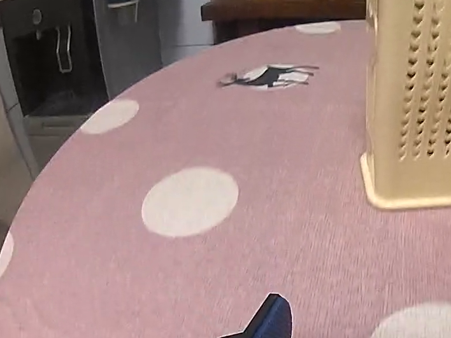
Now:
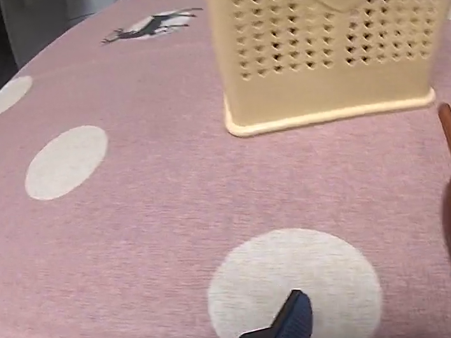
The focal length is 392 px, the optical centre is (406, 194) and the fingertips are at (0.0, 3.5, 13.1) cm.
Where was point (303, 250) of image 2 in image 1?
out of view
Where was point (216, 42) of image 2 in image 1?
[377, 121]
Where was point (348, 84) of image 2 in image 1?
out of view
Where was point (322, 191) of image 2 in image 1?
out of view
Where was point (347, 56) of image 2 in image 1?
out of view
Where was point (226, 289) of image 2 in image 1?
out of view
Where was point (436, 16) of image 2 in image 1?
out of view
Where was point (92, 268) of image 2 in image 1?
[230, 316]
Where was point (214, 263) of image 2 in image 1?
[368, 329]
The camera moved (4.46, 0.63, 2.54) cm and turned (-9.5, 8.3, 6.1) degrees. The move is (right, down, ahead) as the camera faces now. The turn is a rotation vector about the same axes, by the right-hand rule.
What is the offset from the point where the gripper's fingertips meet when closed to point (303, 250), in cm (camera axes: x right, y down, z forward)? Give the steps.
In image 1: out of view, so can't triangulate
Depth ≈ 16.4 cm
Right of the camera ≈ -4.5 cm
Down from the camera ≈ 2.4 cm
From the fingertips = (right, down, depth) - fingertips = (-4.5, 2.4, 16.4) - (0.0, 3.5, 13.1) = (-4.5, -1.1, 3.3) cm
Between the fingers? no
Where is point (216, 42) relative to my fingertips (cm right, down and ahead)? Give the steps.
In image 1: (377, 121)
Lens distortion: too large to triangulate
Depth ≈ 16.6 cm
Right of the camera ≈ -9.4 cm
Down from the camera ≈ -7.5 cm
From the fingertips = (right, down, depth) - fingertips = (-9.4, -7.5, 16.6) - (0.0, 3.5, 13.1) = (-9.4, -11.0, 3.5) cm
Between the fingers? no
